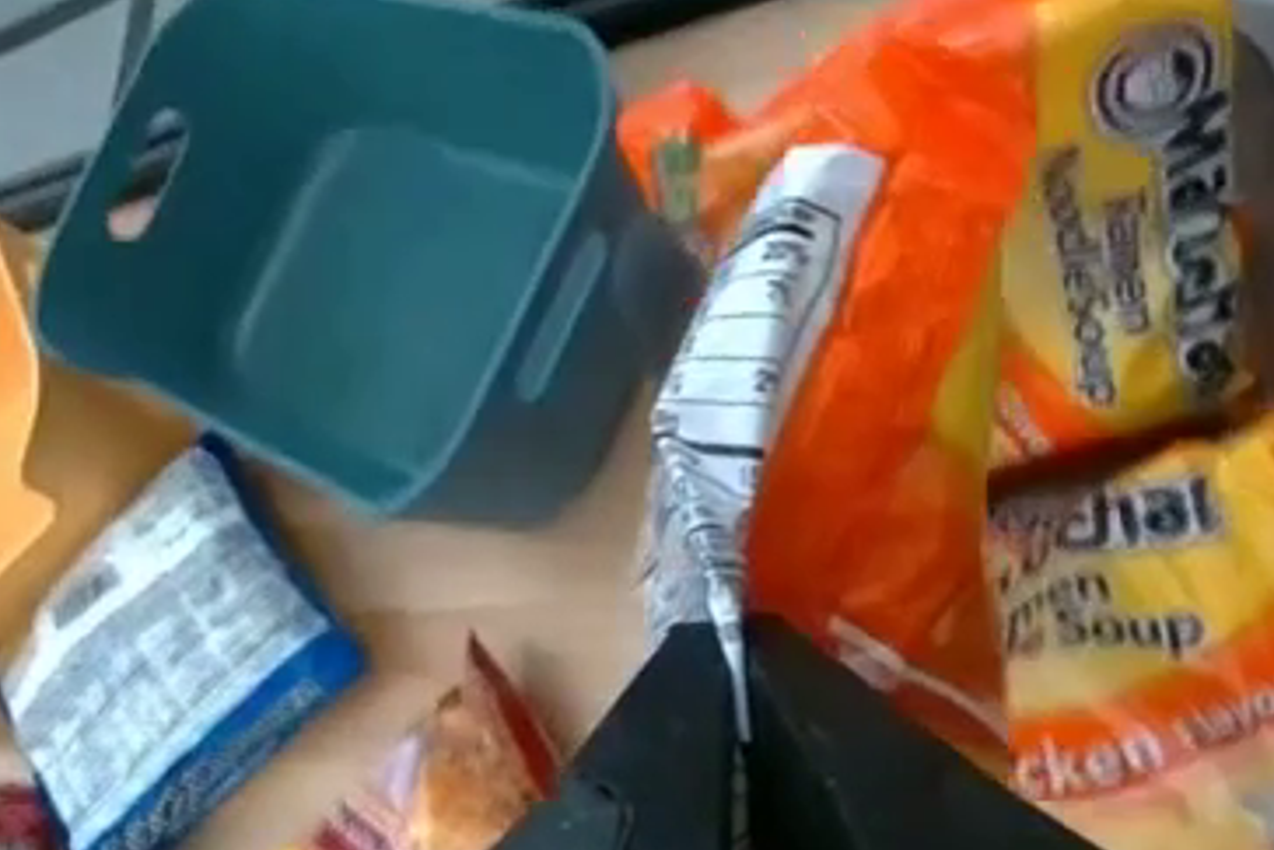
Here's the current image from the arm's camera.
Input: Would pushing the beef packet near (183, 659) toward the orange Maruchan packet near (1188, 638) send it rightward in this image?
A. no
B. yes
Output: B. yes
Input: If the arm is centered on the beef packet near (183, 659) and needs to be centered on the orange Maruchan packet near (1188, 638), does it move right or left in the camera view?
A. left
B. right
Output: B. right
